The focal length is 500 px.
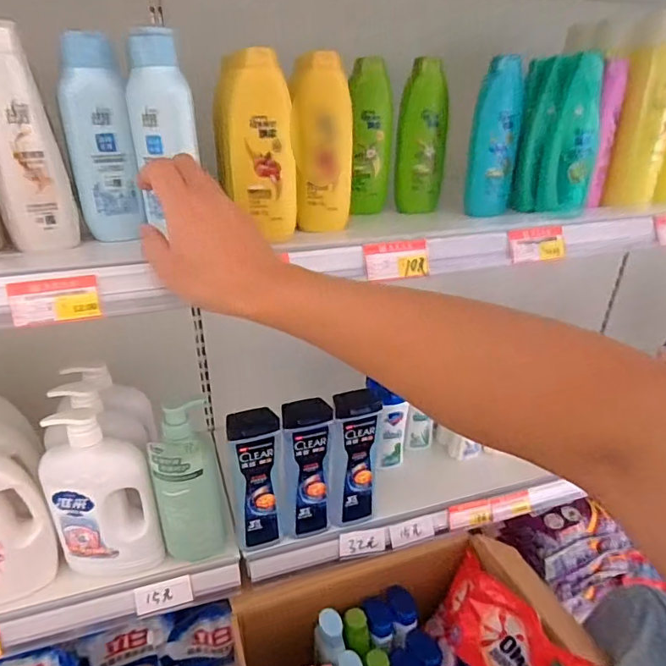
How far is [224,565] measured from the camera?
0.64 m

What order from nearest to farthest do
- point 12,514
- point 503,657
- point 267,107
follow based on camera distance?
1. point 267,107
2. point 12,514
3. point 503,657

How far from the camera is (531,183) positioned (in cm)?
61.5

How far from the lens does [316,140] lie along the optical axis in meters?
0.51

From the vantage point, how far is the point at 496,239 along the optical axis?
0.56 meters

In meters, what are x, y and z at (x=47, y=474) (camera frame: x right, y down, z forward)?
(-0.332, 0.165, 0.555)

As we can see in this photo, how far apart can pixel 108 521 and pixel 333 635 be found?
32.6 centimetres

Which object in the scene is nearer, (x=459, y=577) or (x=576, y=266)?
(x=459, y=577)

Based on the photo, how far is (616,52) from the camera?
624 millimetres

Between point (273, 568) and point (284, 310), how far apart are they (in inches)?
18.17

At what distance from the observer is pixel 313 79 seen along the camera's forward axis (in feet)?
1.60

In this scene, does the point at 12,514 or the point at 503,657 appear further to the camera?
the point at 503,657

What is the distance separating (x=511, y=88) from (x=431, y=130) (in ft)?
0.30

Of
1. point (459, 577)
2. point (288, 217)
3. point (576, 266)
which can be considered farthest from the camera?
point (576, 266)

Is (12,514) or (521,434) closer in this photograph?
(521,434)

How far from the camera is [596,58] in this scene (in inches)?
21.24

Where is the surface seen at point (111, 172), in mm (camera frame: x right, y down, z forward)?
(-209, -150, 472)

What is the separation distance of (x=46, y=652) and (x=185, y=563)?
1.294 feet

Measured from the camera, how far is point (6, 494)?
55.3 centimetres

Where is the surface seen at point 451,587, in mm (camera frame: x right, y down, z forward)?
(178, 384, 729)

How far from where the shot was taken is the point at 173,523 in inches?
23.86

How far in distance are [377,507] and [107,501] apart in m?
0.41

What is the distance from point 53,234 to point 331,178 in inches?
10.72
